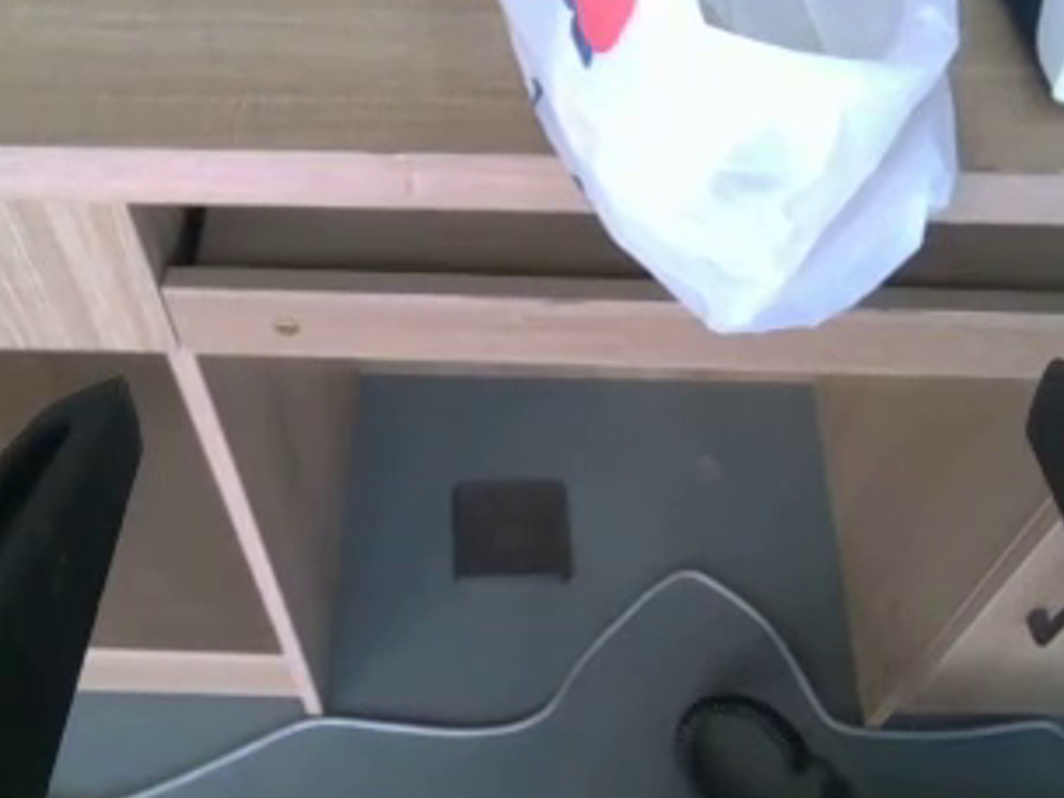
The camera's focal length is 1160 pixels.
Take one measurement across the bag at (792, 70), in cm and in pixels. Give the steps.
Physical size ≈ 13.7 cm
Opposite edges: (523, 70), (943, 70)
Apparent size = 943 - 523 = 420 px
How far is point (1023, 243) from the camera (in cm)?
53.3
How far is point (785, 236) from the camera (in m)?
0.36
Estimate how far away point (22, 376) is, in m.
1.01
